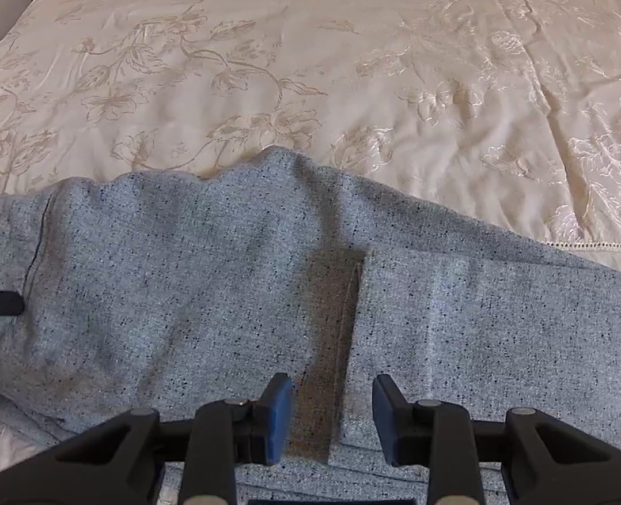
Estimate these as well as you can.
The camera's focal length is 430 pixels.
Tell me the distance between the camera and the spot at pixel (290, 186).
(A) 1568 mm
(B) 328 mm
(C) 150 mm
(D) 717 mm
B

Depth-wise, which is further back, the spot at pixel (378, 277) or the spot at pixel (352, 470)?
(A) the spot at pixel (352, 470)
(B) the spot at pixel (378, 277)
B

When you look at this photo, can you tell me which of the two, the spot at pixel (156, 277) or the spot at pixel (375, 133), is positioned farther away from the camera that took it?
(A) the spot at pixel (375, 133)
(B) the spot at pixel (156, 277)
A

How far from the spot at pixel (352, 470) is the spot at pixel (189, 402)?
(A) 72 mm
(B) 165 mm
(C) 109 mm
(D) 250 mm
C

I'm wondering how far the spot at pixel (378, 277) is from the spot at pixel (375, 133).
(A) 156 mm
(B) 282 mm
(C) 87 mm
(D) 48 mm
A

